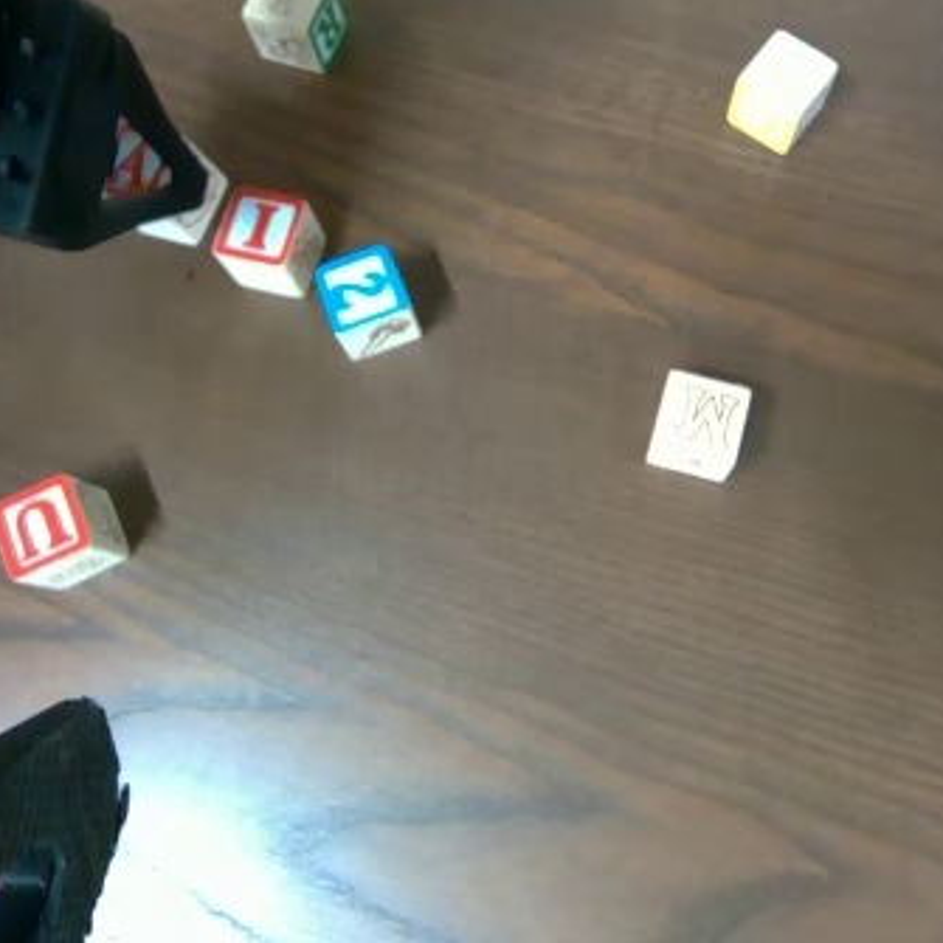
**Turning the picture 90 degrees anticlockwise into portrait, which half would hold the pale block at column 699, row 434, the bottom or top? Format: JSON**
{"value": "top"}

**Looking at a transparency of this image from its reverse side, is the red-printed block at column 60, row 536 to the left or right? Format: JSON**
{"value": "right"}

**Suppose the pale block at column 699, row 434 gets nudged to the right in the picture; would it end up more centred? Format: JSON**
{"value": "no"}

